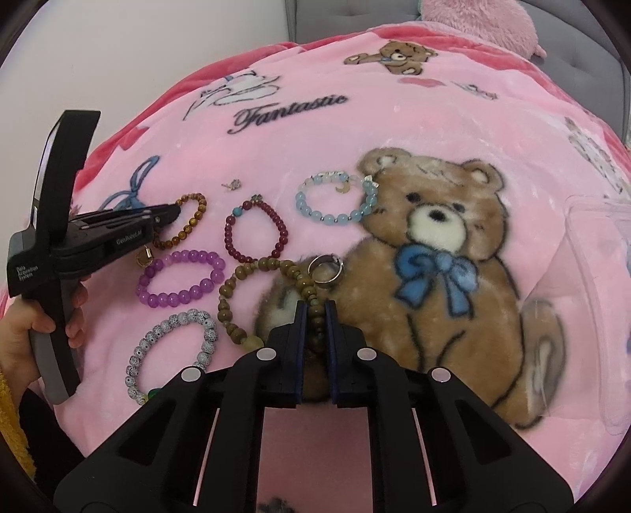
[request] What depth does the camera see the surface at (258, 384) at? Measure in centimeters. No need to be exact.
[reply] 6 cm
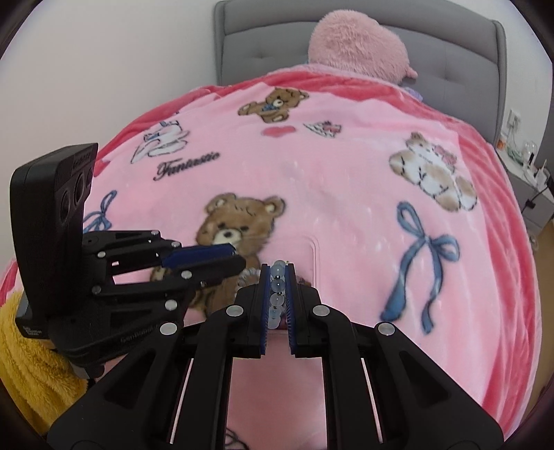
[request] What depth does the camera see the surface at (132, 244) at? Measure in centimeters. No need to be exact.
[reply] 14 cm
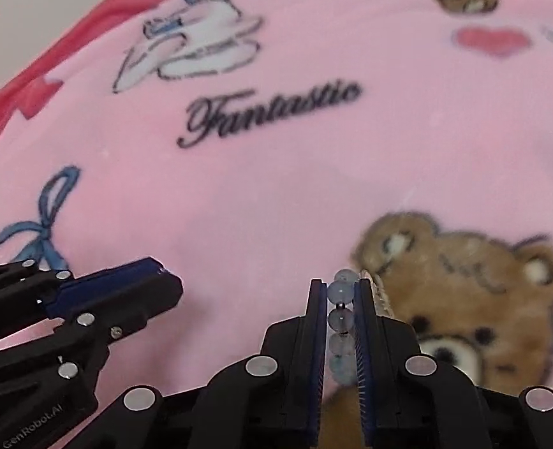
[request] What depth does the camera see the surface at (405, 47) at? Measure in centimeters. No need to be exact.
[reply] 34 cm
